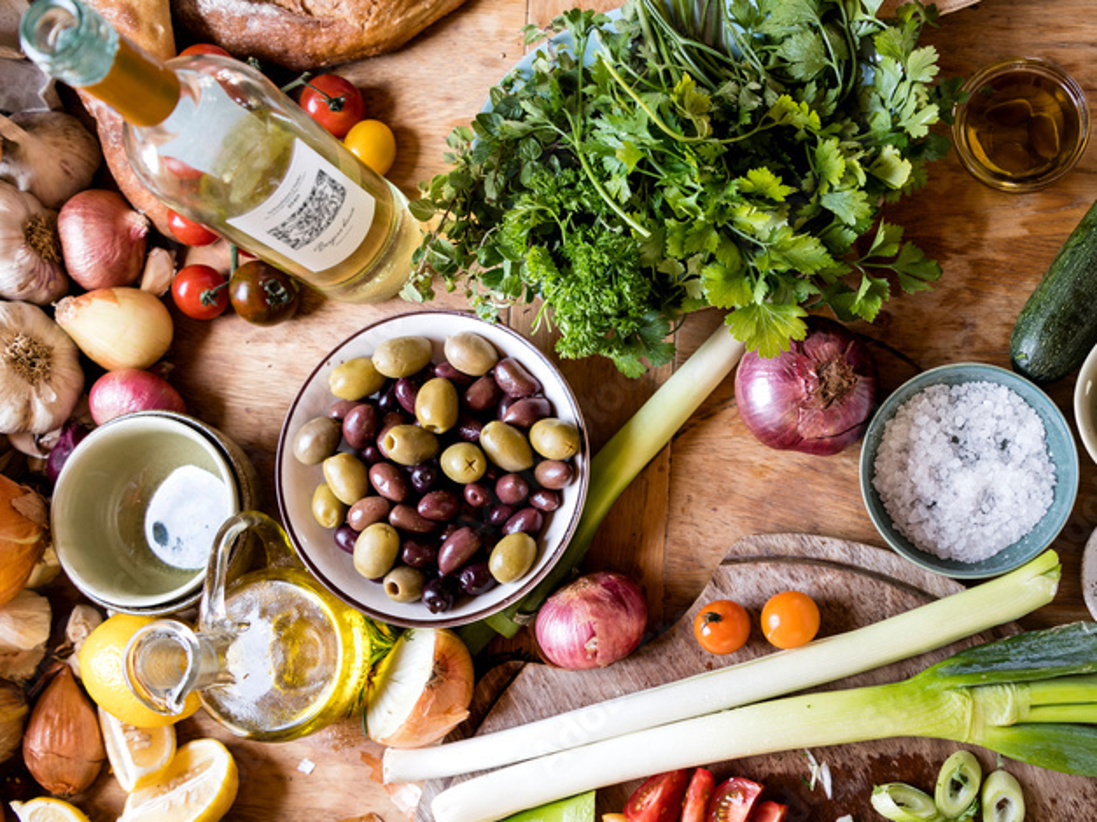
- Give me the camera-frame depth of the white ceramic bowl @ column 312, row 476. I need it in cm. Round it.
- approximately 64 cm
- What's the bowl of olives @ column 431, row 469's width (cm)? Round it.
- approximately 16 cm
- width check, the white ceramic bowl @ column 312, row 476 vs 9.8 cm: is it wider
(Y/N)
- Y
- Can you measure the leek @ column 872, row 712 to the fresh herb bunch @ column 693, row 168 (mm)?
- approximately 286 mm
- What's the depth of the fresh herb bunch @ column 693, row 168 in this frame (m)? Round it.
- approximately 0.56 m
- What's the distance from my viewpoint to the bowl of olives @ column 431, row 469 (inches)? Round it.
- approximately 25 in
